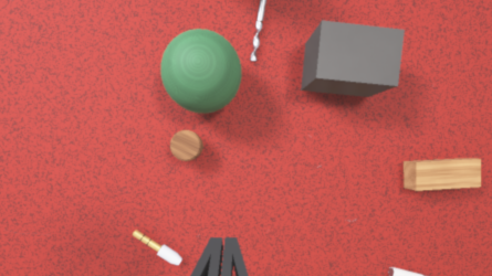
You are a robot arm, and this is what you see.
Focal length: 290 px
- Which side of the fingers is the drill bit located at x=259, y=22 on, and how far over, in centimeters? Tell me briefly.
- Just about 1.7 centimetres right.
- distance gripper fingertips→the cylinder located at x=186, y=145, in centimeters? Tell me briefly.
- It's 16.6 centimetres.
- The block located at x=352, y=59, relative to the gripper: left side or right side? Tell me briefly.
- Right, I think.
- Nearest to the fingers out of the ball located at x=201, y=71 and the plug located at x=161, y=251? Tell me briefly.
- Pretty sure it's the ball.
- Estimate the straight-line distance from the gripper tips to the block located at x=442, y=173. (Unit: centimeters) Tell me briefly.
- About 26.0 centimetres straight-line.
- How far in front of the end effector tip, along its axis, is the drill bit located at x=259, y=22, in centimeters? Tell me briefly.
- Looks like 23.1 centimetres.
